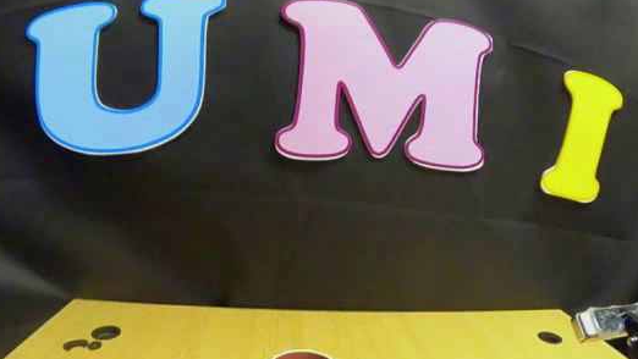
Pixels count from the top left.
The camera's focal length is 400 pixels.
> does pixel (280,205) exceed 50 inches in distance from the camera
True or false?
false
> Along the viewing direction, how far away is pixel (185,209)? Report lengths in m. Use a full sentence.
The distance from the camera to pixel (185,209) is 0.616 meters.
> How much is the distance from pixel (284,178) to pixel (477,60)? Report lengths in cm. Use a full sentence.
The Euclidean distance from pixel (284,178) to pixel (477,60) measures 39.9 centimeters.
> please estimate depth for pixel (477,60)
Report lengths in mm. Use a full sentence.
The estimated depth of pixel (477,60) from the camera is 599 millimeters.
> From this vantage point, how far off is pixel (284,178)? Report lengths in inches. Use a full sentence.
Pixel (284,178) sits 24.3 inches from the camera.
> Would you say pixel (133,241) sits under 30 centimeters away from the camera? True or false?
false
